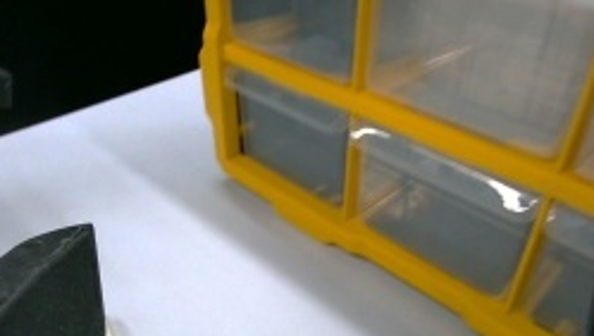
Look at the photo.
How far off is the surface at x=576, y=244 from whoever took this picture? -> Maybe 23.3 cm.
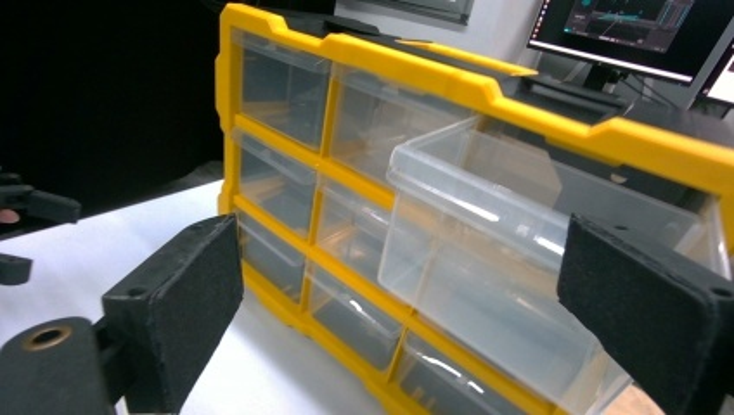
How far off is the surface at x=47, y=137 from whoever took this picture? -> Maybe 106.4 cm.
